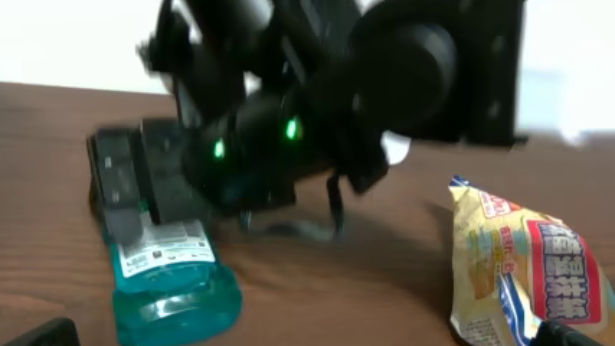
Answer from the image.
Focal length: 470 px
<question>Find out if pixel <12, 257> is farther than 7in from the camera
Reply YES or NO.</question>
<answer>YES</answer>
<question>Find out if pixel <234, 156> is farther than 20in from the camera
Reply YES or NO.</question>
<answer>NO</answer>
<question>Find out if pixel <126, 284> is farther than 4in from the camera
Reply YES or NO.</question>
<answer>YES</answer>
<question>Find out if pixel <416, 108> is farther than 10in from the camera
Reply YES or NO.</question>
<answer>NO</answer>
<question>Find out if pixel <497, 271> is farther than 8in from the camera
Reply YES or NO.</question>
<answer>YES</answer>
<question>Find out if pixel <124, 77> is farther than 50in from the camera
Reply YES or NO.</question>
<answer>NO</answer>
